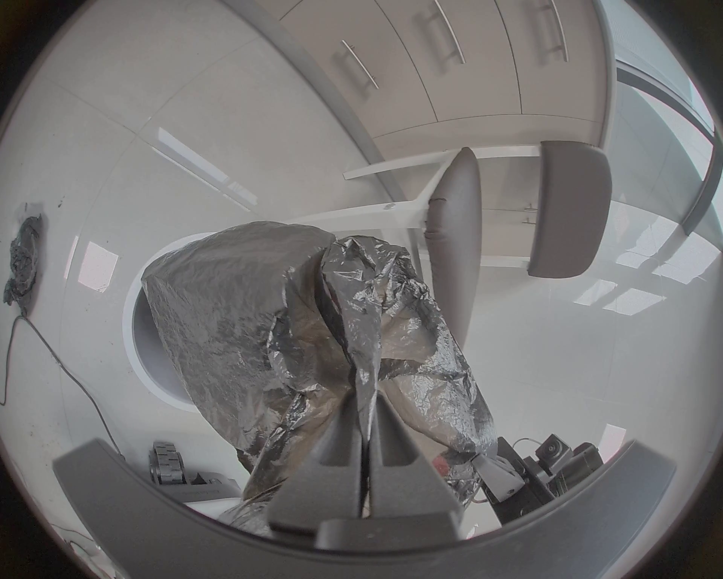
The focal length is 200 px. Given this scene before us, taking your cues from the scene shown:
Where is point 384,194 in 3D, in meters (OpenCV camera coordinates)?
(0.107, -0.432, 0.836)

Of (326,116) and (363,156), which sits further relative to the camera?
(363,156)

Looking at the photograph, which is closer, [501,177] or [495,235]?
[501,177]

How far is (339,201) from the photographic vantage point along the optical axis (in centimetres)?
63.6

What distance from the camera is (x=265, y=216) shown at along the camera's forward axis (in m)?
0.451

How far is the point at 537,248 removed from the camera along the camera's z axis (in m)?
0.429

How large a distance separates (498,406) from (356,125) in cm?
129.7

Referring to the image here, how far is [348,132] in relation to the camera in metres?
0.598

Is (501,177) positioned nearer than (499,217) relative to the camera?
Yes

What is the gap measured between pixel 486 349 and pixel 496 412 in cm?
31.1

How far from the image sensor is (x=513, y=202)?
54.6 centimetres

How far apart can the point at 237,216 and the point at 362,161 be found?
0.534 meters

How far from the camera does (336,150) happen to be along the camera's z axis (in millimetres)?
578

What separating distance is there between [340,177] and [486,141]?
47.4cm

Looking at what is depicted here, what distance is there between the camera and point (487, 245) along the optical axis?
2.768 ft

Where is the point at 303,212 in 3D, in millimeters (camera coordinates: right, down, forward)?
(-171, -225, 537)

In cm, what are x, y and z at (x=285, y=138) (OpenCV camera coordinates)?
(-20.8, -41.4, 43.3)

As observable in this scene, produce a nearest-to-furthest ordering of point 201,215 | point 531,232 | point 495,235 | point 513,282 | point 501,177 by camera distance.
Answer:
point 201,215 < point 501,177 < point 531,232 < point 495,235 < point 513,282

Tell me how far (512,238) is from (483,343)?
0.511 meters

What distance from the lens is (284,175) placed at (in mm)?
461

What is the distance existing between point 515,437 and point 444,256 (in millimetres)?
1022

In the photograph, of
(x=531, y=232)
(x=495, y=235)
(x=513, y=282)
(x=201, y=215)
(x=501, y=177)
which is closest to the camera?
(x=201, y=215)

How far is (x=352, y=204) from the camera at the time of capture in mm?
695
